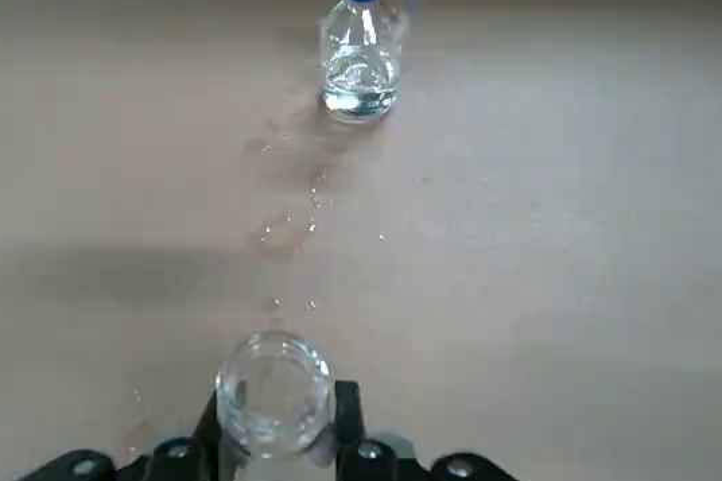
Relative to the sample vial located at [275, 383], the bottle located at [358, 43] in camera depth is farther.
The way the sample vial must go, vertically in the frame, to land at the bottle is up.
